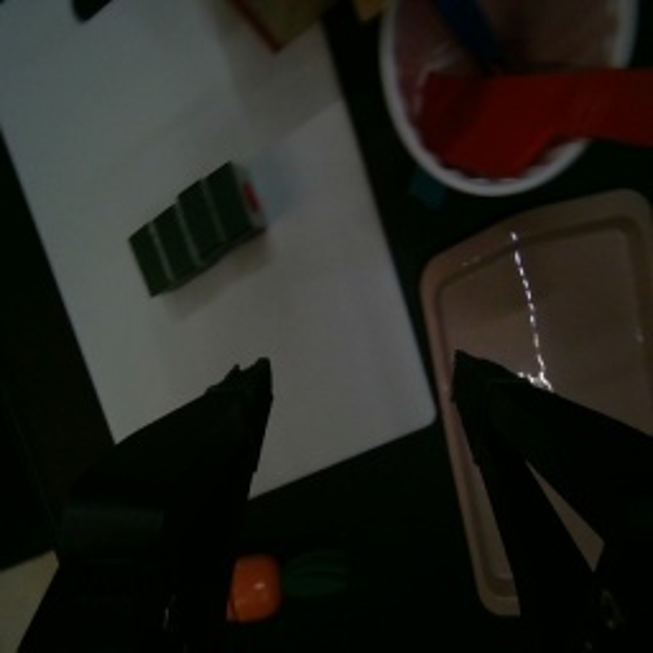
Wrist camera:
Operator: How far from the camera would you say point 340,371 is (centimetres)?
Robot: roughly 32.2 centimetres
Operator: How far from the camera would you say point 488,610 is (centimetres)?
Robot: roughly 33.0 centimetres
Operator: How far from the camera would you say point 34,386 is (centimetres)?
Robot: roughly 37.1 centimetres
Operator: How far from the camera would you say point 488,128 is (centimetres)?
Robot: roughly 21.7 centimetres
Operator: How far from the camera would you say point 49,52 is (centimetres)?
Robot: roughly 32.3 centimetres
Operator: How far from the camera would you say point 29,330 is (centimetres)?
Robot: roughly 36.4 centimetres
